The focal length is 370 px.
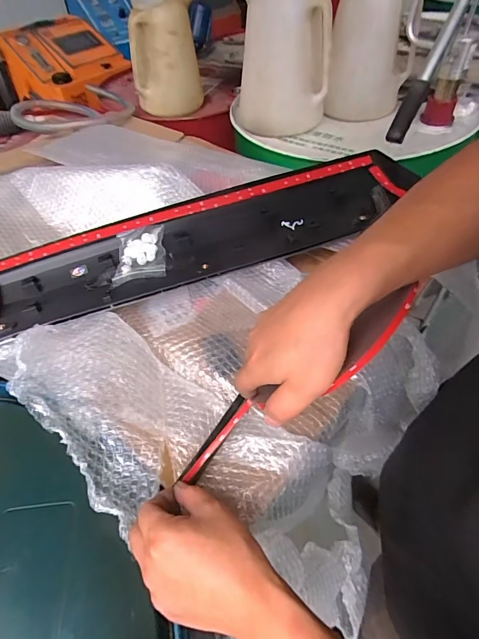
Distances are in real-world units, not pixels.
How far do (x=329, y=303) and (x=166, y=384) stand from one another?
25.3 cm

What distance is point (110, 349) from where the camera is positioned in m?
0.437

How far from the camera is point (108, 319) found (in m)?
0.468

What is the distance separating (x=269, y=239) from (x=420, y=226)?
1.090 feet

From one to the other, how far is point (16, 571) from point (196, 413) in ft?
0.691

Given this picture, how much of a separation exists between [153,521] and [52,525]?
5.26 inches

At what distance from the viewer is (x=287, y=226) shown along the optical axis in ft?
1.974

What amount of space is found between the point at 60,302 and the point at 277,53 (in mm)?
667

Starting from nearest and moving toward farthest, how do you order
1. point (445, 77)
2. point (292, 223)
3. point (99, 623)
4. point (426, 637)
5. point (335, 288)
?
point (335, 288) < point (99, 623) < point (426, 637) < point (292, 223) < point (445, 77)

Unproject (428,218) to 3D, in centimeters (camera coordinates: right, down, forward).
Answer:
(13.7, -7.5, 27.2)

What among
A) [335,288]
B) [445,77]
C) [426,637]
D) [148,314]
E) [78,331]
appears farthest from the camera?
[445,77]

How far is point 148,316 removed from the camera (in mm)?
515

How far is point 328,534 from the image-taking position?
0.577 metres

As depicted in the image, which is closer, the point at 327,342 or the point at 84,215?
the point at 327,342

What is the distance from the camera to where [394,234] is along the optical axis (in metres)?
0.270

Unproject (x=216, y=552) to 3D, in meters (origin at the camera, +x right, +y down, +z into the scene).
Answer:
(-0.017, 0.164, 0.267)

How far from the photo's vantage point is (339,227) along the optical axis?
577 mm

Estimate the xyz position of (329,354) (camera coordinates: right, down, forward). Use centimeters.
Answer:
(6.3, 2.4, 26.6)

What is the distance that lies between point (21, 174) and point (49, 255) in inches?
9.16

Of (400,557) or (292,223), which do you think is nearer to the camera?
(400,557)

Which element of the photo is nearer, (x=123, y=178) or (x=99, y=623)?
(x=99, y=623)

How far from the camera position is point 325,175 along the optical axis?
0.633m

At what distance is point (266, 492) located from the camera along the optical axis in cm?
36.9
